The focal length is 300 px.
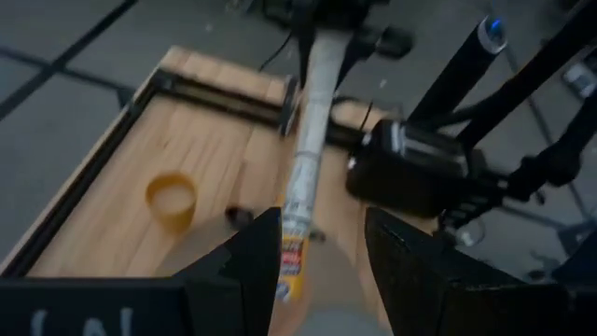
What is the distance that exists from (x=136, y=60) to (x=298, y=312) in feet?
7.12

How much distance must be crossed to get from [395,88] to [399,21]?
1298 mm

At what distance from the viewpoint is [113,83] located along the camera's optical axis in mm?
1868

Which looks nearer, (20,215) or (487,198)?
(487,198)

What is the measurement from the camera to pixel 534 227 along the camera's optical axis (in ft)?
6.71

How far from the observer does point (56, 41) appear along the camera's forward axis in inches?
77.31

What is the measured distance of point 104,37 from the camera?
2104 millimetres

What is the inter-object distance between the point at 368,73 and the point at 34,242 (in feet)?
8.43

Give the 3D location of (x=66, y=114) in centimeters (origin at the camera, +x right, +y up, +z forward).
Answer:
(-128.8, 31.2, 164.5)

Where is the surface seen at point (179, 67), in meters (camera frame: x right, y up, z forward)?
(-0.317, 0.271, 0.787)

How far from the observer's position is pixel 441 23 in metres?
3.65

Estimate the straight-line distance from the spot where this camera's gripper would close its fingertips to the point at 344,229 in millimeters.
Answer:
547

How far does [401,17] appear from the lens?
3.45 m

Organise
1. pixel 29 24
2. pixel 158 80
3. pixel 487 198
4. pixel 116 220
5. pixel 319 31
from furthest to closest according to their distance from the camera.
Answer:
pixel 29 24
pixel 487 198
pixel 158 80
pixel 116 220
pixel 319 31

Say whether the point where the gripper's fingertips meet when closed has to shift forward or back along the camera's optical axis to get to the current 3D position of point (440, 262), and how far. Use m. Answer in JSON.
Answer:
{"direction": "back", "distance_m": 0.044}

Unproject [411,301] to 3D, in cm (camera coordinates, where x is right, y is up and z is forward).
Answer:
(2.7, -3.1, 7.2)

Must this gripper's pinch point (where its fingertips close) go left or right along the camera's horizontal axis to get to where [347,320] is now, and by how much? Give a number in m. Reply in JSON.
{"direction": "right", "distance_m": 0.071}

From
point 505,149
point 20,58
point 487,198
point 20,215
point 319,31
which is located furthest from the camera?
point 505,149

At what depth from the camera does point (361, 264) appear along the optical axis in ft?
1.98

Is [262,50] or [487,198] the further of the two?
[262,50]

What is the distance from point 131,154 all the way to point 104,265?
9.09 inches

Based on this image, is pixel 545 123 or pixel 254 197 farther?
pixel 545 123

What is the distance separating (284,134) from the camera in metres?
0.75

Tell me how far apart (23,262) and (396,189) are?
659 mm

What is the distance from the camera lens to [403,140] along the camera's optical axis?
23.95 inches

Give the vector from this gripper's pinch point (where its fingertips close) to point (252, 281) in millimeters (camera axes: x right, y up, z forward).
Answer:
(-21, -5, -44)

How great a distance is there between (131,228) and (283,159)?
0.34 metres
